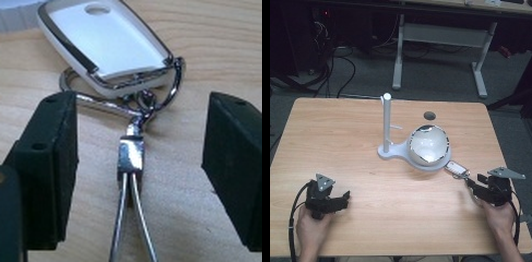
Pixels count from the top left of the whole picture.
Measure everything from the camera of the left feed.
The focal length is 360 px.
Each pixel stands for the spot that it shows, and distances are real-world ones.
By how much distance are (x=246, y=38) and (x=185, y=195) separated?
87mm

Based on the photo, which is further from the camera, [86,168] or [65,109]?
[86,168]

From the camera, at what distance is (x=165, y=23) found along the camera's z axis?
182 millimetres

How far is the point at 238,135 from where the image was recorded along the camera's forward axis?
3.36 inches

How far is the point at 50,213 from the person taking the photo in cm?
7.8

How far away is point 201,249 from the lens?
0.420ft

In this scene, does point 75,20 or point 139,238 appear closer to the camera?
point 139,238

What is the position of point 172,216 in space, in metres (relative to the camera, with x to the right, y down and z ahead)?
(0.015, 0.031, 0.134)

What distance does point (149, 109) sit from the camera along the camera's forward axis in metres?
0.15

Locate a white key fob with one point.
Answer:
[108, 40]

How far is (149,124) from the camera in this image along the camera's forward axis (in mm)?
152

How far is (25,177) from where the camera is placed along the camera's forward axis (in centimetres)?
7.5

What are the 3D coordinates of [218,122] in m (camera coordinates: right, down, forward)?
(0.023, -0.002, 0.096)

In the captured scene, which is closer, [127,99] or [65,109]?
[65,109]

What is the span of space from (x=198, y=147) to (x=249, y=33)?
6.9 centimetres

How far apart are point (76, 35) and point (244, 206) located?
10.5cm

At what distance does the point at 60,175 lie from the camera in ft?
0.26

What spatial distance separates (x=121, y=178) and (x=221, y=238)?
0.135ft
